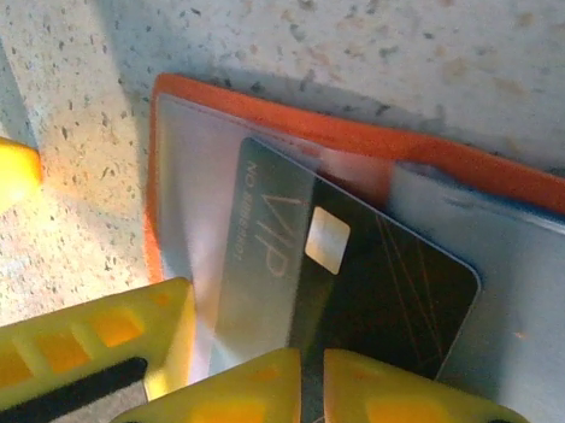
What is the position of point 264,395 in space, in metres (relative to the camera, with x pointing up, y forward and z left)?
(-0.028, 0.072, 0.003)

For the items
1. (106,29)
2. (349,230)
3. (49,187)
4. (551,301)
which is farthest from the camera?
(49,187)

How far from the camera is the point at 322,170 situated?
0.088 meters

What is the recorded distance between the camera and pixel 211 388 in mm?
75

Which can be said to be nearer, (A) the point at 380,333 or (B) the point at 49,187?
(A) the point at 380,333

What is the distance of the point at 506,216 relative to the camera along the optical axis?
0.222 ft

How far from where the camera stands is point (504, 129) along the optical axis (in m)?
0.071

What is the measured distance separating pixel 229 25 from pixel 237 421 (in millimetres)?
78

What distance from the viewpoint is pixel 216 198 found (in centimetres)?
11.2

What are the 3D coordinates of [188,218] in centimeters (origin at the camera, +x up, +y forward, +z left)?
(-0.2, 12.3, 2.4)

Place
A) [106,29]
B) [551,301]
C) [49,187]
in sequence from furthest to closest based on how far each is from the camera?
[49,187] → [106,29] → [551,301]

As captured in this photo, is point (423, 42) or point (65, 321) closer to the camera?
point (423, 42)

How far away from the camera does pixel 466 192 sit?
7.1cm

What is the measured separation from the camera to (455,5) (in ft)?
0.232

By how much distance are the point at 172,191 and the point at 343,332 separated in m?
0.060

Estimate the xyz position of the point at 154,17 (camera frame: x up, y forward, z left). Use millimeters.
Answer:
(48, 117, 32)

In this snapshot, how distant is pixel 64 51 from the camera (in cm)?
14.8

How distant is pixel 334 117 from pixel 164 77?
5.0 cm

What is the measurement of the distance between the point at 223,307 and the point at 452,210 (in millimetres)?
67

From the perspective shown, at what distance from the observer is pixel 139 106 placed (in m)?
0.130

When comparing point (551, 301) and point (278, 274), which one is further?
point (278, 274)

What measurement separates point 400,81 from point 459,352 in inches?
1.84
